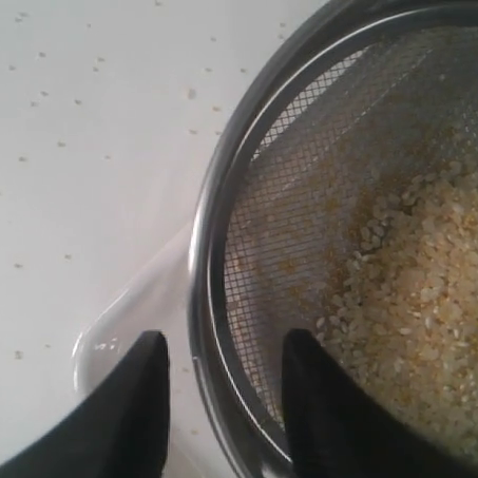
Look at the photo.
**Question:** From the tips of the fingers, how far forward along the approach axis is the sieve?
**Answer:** 4.1 inches.

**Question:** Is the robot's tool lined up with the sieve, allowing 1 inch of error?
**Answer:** no

